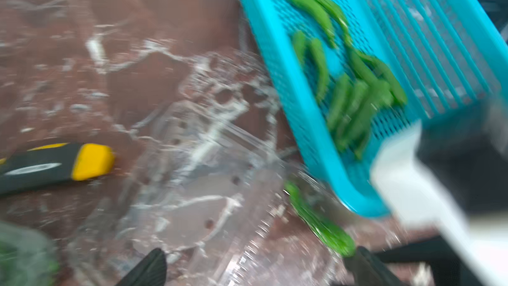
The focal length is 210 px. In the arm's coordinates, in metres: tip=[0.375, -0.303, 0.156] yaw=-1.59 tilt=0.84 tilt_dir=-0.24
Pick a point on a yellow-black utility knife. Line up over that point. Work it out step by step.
Yellow-black utility knife: pixel (54, 163)
Spot straight below the gripper: (226, 233)
Error right in the image: about -0.158 m
Error up in the image: about 0.059 m
Image right, in the arm's axes = (cos(yaw), sin(yaw)) = (cos(-1.59), sin(-1.59)) = (-0.019, -1.000)
Image up, in the arm's axes = (-sin(yaw), cos(yaw)) = (1.000, -0.019)
Move = error right * image right + error up * image up = -0.158 * (-0.019, -1.000) + 0.059 * (1.000, -0.019) = (0.062, 0.157) m
Goal = tip + move = (0.375, -0.303) + (0.062, 0.157) = (0.437, -0.146) m
Distance to move = sqrt(0.062^2 + 0.157^2) = 0.169 m
Lined up already (within 0.02 m)? 0.169 >= 0.02, so no
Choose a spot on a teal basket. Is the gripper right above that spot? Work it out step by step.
Teal basket: pixel (419, 20)
Spot straight below the gripper: (226, 233)
Error right in the image: about 0.243 m
Error up in the image: about 0.251 m
Image right, in the arm's axes = (cos(yaw), sin(yaw)) = (cos(-1.59), sin(-1.59)) = (-0.019, -1.000)
Image up, in the arm's axes = (-sin(yaw), cos(yaw)) = (1.000, -0.019)
Move = error right * image right + error up * image up = 0.243 * (-0.019, -1.000) + 0.251 * (1.000, -0.019) = (0.246, -0.248) m
Goal = tip + move = (0.375, -0.303) + (0.246, -0.248) = (0.621, -0.551) m
Distance to move = sqrt(0.246^2 + (-0.248)^2) = 0.349 m
Lined up (within 0.02 m)? 0.349 >= 0.02, so no
